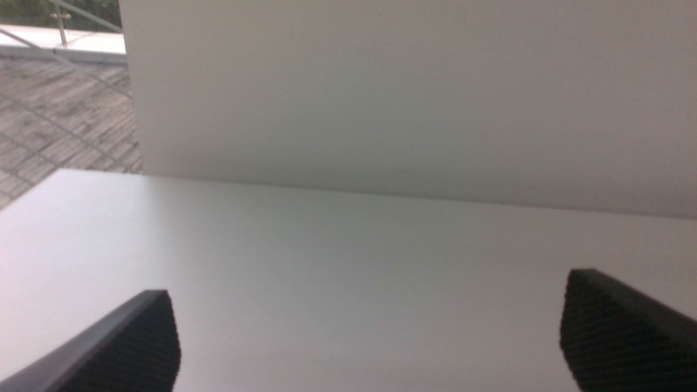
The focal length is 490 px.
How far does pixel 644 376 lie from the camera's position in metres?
0.072

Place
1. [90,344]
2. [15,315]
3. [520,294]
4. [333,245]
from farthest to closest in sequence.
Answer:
[333,245]
[520,294]
[15,315]
[90,344]

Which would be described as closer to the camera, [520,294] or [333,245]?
[520,294]

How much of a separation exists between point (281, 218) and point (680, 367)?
479 mm

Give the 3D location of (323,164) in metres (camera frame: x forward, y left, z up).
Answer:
(0.631, 0.038, 0.043)

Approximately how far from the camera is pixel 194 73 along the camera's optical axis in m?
0.579

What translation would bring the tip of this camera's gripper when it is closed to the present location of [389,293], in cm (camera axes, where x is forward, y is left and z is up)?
(31.1, -2.7, -5.4)

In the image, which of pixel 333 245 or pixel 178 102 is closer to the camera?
pixel 333 245

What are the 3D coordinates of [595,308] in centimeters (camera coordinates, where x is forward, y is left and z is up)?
(9.5, -4.6, -2.1)

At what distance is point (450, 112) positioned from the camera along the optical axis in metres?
0.592

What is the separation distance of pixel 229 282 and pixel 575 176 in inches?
17.35

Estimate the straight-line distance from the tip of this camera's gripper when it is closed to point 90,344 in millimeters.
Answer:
60

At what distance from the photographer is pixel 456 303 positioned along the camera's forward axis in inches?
16.65

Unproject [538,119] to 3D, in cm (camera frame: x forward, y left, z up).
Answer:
(58.6, -21.9, 9.4)

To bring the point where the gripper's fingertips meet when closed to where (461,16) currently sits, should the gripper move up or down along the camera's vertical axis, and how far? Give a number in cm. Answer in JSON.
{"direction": "up", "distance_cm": 22.8}

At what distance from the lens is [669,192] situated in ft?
2.042

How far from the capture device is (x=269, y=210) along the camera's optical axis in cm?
54.8

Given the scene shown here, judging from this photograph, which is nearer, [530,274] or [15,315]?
[15,315]

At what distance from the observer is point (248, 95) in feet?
1.940

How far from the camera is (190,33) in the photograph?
55.9cm

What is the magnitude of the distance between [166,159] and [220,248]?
215 mm

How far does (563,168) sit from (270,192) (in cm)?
36.2

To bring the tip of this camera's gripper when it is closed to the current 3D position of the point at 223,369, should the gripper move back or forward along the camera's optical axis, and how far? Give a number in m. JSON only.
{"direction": "forward", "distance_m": 0.221}

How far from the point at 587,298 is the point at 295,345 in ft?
0.978

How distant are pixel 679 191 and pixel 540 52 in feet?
0.858

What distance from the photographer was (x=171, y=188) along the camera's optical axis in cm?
58.0

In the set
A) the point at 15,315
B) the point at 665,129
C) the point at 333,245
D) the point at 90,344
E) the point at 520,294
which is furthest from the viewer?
the point at 665,129
